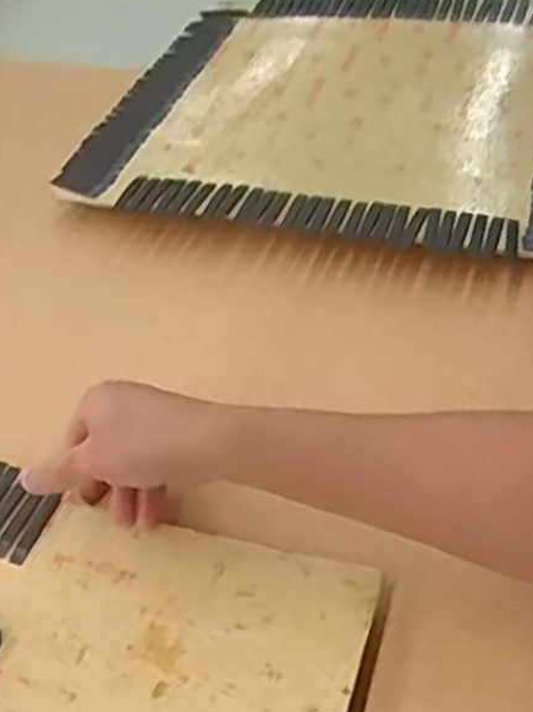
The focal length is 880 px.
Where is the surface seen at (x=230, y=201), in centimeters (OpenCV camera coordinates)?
(-2.9, -13.0, 73.3)

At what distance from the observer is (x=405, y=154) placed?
0.76 meters

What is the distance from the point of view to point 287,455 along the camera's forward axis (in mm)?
453

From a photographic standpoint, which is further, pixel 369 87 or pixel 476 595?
pixel 369 87

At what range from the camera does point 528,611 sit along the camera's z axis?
463mm

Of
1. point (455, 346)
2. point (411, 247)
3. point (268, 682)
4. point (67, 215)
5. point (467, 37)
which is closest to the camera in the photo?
point (268, 682)

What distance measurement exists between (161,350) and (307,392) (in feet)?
0.36

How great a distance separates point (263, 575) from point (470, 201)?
362 mm

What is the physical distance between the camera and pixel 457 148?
0.75 meters

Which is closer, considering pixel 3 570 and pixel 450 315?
pixel 3 570

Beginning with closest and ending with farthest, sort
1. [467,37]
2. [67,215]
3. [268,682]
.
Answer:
[268,682] < [67,215] < [467,37]

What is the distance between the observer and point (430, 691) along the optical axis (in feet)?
1.48

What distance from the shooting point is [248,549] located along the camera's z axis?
0.51m

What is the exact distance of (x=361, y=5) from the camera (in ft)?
3.19

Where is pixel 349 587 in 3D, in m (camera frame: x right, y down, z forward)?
(0.046, 0.126, 0.481)

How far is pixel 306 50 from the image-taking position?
0.91 metres

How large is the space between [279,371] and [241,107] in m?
0.34

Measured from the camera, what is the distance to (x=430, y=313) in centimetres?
62.6

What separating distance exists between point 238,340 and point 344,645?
238mm

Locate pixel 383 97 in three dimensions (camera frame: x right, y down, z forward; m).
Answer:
(0.110, -0.241, 0.807)

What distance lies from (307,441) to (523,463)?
0.11 meters

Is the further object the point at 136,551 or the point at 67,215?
the point at 67,215

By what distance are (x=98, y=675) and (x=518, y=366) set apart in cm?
32.6
